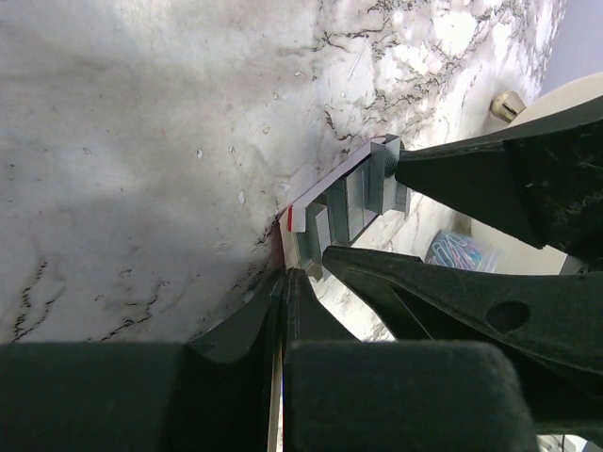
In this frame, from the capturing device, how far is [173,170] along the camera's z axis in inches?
3.93

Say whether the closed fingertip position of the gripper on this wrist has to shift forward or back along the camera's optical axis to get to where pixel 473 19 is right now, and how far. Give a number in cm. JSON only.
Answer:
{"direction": "forward", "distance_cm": 9.4}

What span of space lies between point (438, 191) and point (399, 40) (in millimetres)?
75

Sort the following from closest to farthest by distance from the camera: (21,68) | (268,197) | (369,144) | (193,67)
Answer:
(21,68) → (193,67) → (268,197) → (369,144)

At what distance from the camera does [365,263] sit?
0.410 feet

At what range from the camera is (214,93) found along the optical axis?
4.03 inches

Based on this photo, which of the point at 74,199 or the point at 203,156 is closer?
the point at 74,199

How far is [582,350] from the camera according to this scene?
65 mm

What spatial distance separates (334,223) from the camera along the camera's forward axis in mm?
164

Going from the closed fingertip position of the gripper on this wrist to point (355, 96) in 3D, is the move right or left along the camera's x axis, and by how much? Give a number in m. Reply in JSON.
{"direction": "right", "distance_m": 0.029}

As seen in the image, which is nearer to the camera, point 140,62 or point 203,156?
point 140,62

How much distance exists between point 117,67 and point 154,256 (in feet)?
0.16

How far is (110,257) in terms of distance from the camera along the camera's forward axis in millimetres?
93

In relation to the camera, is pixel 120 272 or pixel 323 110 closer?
pixel 120 272

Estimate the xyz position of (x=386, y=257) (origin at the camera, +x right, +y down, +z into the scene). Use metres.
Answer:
(0.027, 0.009, 0.120)

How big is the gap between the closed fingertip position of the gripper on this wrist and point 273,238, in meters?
0.02

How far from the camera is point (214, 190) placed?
113mm

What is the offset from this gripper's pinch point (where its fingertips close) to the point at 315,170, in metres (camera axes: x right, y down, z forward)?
(0.011, -0.043, 0.004)

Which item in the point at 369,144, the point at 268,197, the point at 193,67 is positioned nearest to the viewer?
the point at 193,67

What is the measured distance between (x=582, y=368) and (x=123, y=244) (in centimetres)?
10.4

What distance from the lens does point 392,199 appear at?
186mm

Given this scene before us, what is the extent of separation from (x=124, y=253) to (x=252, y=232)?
0.154 ft

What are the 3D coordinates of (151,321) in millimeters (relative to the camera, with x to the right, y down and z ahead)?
(-46, 27, 109)

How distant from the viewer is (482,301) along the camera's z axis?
8.8 cm

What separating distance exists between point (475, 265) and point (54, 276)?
0.32 meters

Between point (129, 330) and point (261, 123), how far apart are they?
0.07 m

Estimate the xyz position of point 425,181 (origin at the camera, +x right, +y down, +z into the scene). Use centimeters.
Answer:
(5.4, -2.2, 16.5)
